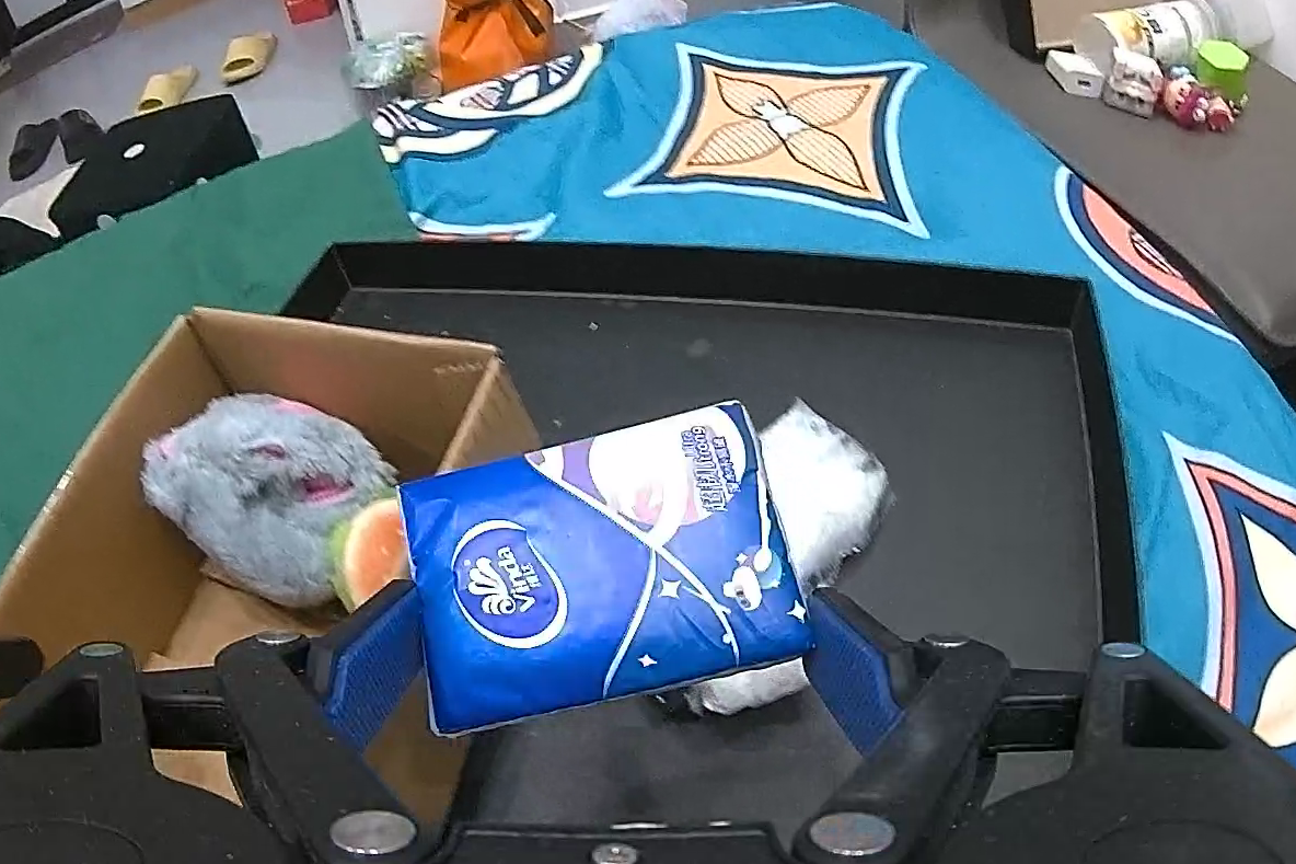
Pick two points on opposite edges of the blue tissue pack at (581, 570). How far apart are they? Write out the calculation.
Actual size ≈ 6.1 cm
Edges: (422, 606), (781, 527)
Size in pixels = √((781 - 422)² + (606 - 527)²) = 368 px
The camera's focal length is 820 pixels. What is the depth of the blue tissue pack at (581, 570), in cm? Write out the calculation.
Depth = focal length × actual size / size in pixels = 820 × 6.1 / 368 = 13.6 cm
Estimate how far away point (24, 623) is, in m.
0.23
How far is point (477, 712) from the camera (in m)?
0.12
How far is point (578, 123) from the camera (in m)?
0.52
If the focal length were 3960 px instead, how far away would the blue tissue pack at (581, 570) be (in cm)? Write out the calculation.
Depth = focal length × actual size / size in pixels = 3960 × 6.1 / 368 = 65.6 cm
